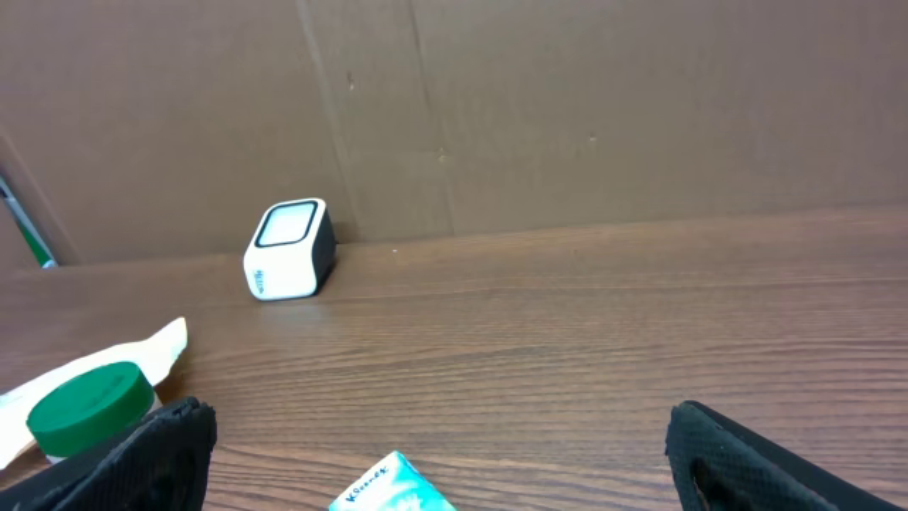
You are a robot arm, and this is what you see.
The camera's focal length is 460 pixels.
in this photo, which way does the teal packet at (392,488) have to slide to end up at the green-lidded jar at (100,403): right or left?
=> left
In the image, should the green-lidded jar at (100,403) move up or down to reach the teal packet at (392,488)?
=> down
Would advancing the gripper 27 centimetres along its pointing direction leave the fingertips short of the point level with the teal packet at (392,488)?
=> nope
